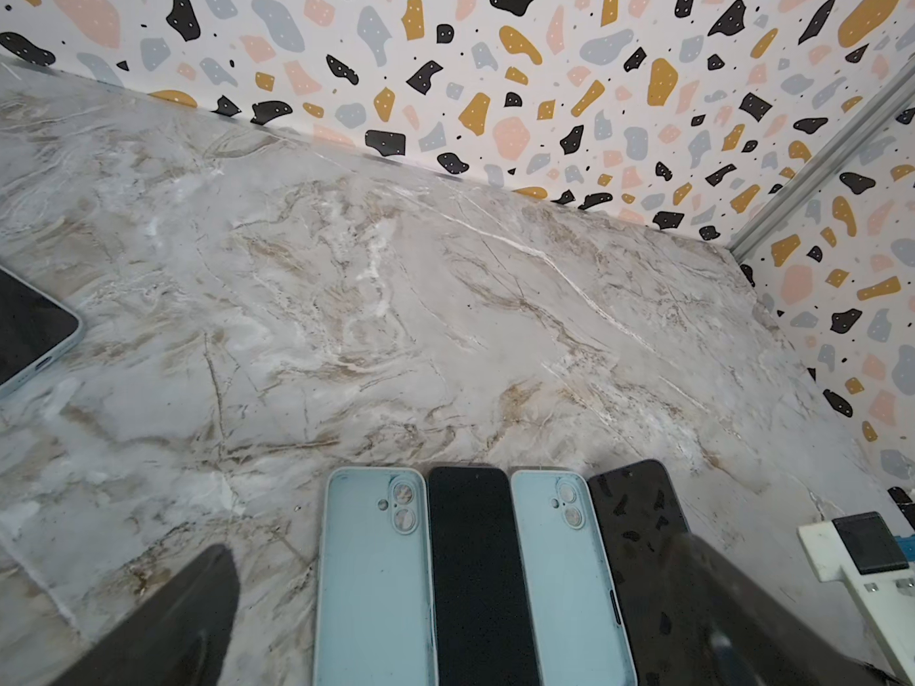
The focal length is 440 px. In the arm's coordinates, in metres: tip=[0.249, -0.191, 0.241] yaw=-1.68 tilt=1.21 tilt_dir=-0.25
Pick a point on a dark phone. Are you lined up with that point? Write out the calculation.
Dark phone: pixel (488, 656)
Going straight down, the gripper lands at: (307, 678)
Error right in the picture ≈ 0.112 m
Error up in the picture ≈ 0.011 m
Picture right, in the arm's axes = (cos(yaw), sin(yaw)) = (cos(-1.68), sin(-1.68)) = (-0.109, -0.994)
Picture up, in the arm's axes = (-sin(yaw), cos(yaw)) = (0.994, -0.109)
Move = error right × picture right + error up × picture up = 0.112 × (-0.109, -0.994) + 0.011 × (0.994, -0.109) = (-0.001, -0.113) m
Target = tip + move = (0.249, -0.191) + (-0.001, -0.113) = (0.248, -0.304) m
Distance to move = √((-0.001)² + (-0.113)²) = 0.113 m
Lined up (within 0.02 m)? 0.113 ≥ 0.02, so no
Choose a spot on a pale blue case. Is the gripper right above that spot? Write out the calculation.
Pale blue case: pixel (579, 631)
Going straight down, the gripper lands at: (307, 678)
Error right in the picture ≈ 0.189 m
Error up in the picture ≈ 0.027 m
Picture right, in the arm's axes = (cos(yaw), sin(yaw)) = (cos(-1.68), sin(-1.68)) = (-0.109, -0.994)
Picture up, in the arm's axes = (-sin(yaw), cos(yaw)) = (0.994, -0.109)
Move = error right × picture right + error up × picture up = 0.189 × (-0.109, -0.994) + 0.027 × (0.994, -0.109) = (0.006, -0.191) m
Target = tip + move = (0.249, -0.191) + (0.006, -0.191) = (0.255, -0.382) m
Distance to move = √(0.006² + (-0.191)²) = 0.191 m
Lined up (within 0.02 m)? 0.191 ≥ 0.02, so no
